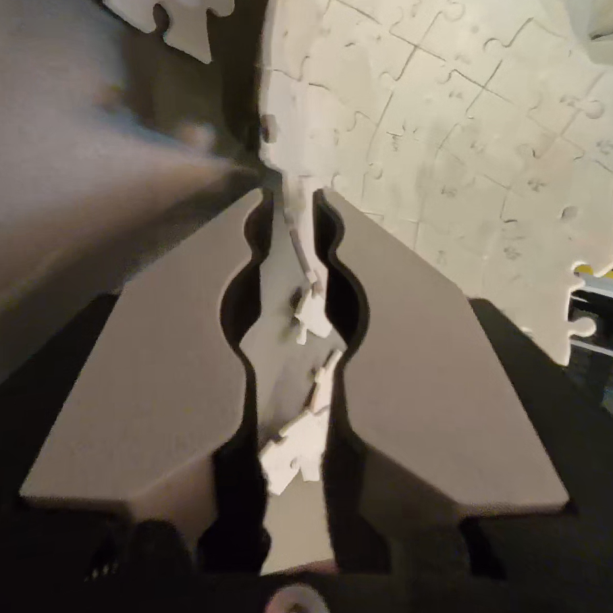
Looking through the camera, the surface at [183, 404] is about 77 millimetres away.
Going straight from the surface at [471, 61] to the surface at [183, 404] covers 138 millimetres.
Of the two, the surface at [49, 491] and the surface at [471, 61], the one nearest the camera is the surface at [49, 491].
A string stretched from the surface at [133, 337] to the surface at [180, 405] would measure 16 millimetres.
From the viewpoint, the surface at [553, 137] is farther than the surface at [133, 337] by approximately 82 millimetres.
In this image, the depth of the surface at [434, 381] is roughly 82 millimetres.
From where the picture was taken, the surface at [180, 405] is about 77 millimetres away.
